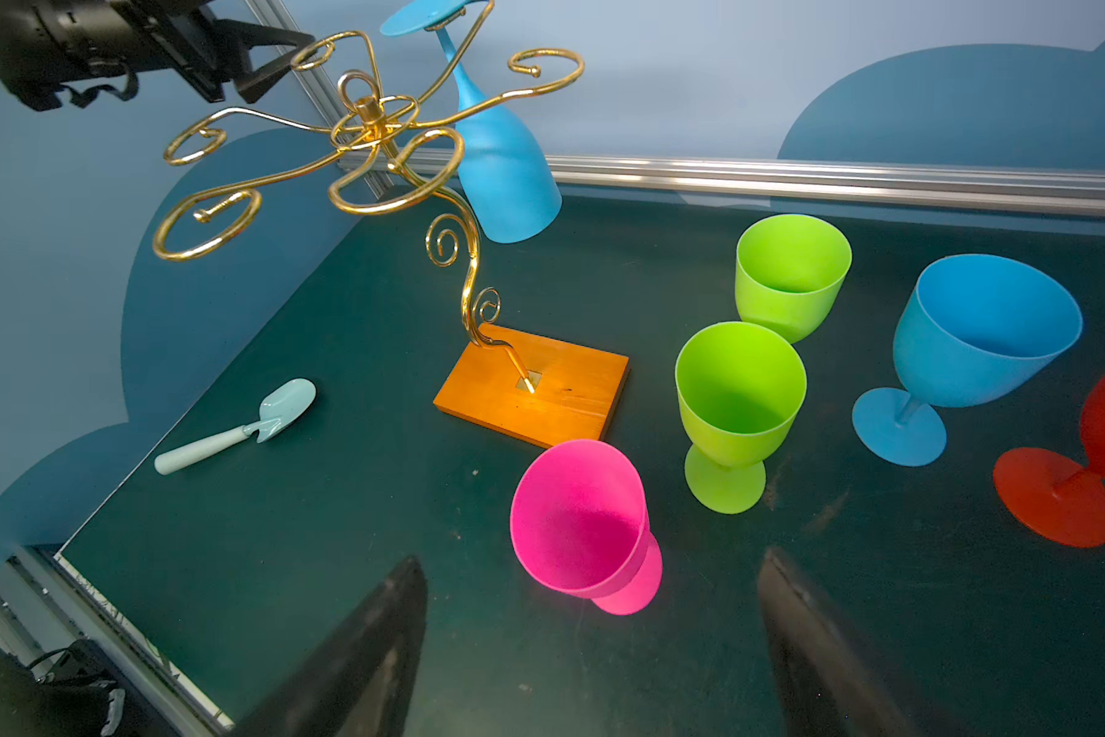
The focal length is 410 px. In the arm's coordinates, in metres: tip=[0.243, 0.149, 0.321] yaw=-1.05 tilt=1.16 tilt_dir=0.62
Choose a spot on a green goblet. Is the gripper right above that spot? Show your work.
Green goblet: at (737, 366)
Where the gripper would land: (661, 659)
Error right in the image ~ 0.088 m
Error up in the image ~ 0.168 m
Image right, in the arm's axes = (cos(yaw), sin(yaw)) = (cos(-1.05), sin(-1.05)) = (0.498, -0.867)
Image up, in the arm's axes = (-sin(yaw), cos(yaw)) = (0.867, 0.498)
Move = error right * image right + error up * image up = 0.088 * (0.498, -0.867) + 0.168 * (0.867, 0.498) = (0.189, 0.007) m
Target = tip + move = (0.243, 0.149) + (0.189, 0.007) = (0.432, 0.156) m
Distance to move = sqrt(0.189**2 + 0.007**2) = 0.189 m
Lined up (within 0.02 m)? 0.189 >= 0.02, so no
